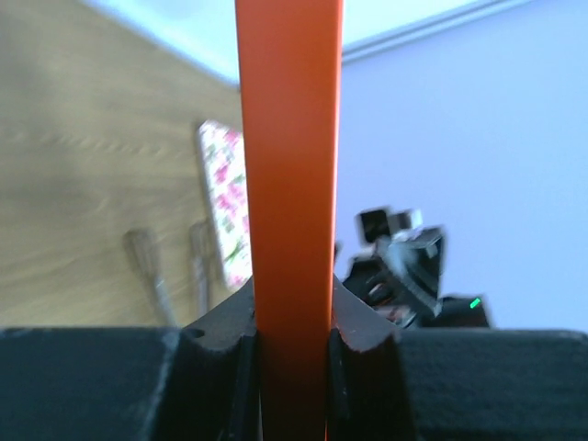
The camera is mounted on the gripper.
Q: Please determine whether the spot at [313, 256] is closer to the camera than the spot at [483, 93].
A: yes
Q: From where this photo was taken, how far away is the spot at [91, 83]?
A: 419mm
Q: Assess if the spot at [91, 298] is at a larger distance from the camera than the spot at [261, 392].
A: yes
Q: Quick one: depth of the spot at [522, 28]?
A: 701mm
Q: Can you estimate how far the spot at [522, 28] is from the spot at [313, 256]?
A: 863mm
Q: What distance is there between the spot at [40, 107] and the spot at [91, 83]?
A: 83mm
Q: Find the distance between the spot at [40, 107] and the camera.
A: 354mm
